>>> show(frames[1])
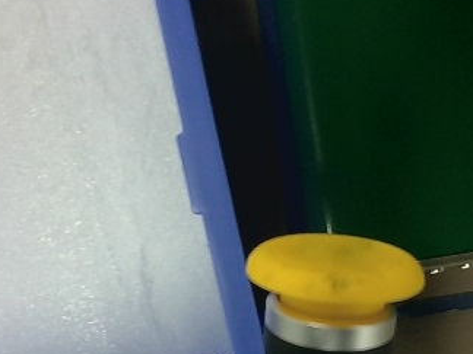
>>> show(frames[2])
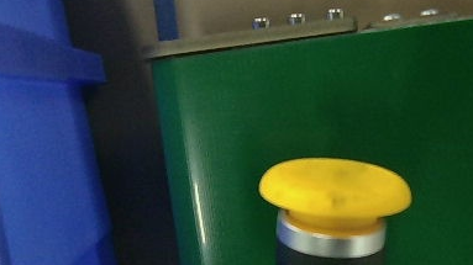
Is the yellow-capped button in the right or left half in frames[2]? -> right
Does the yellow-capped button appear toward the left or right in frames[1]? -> right
